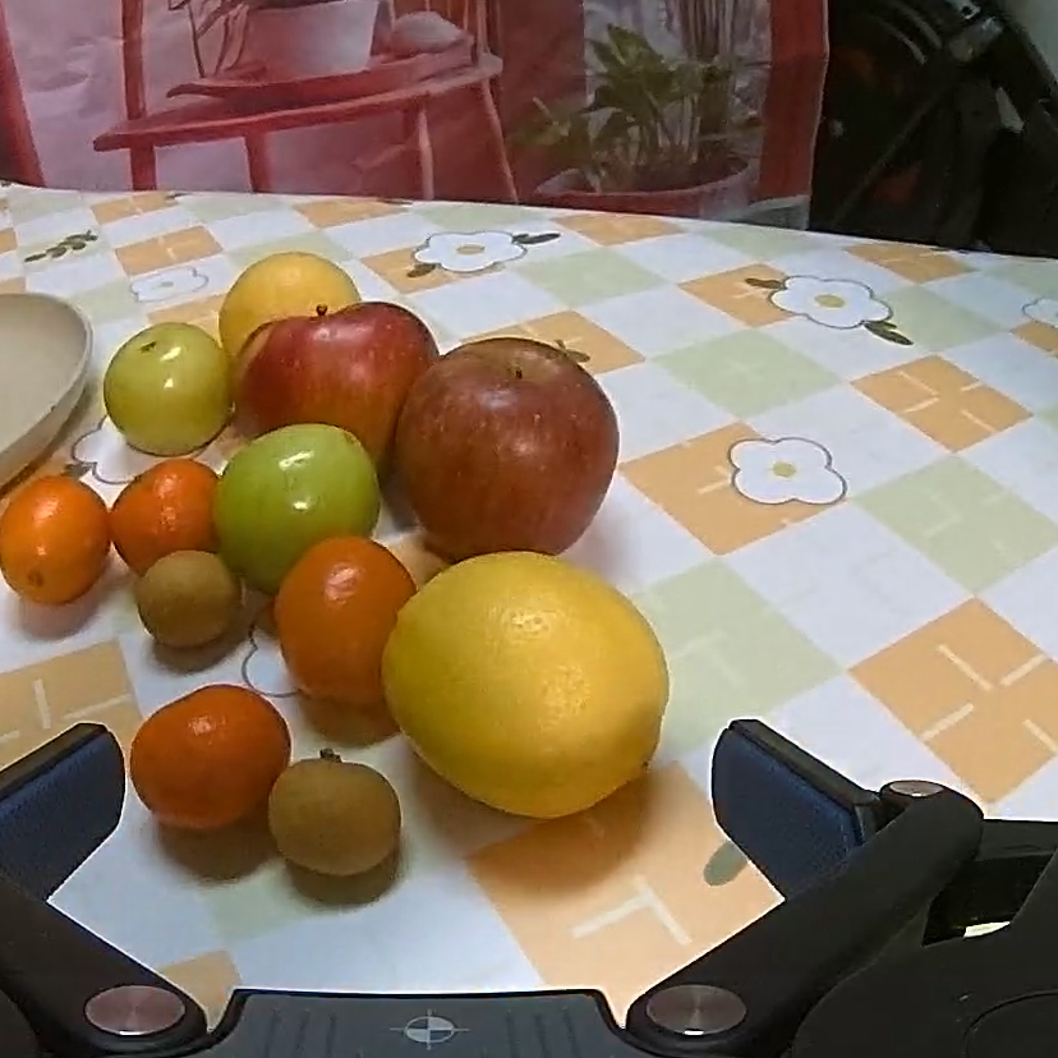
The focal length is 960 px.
Prompt: If the frame were rotated by one half-turn, where would the brown longan at (335, 817) sit relative to the lemon at (527, 682), left or right?
Response: right

Prompt: If this photo were printed mirror-reversed across a two-page spread, which page would the mandarin at (210, 755) be on, left or right?
Response: right

Prompt: To push the lemon at (527, 682) away from the mandarin at (210, 755), should I put my hand on the left or right side of the lemon at (527, 682), as seen from the camera?
Response: left

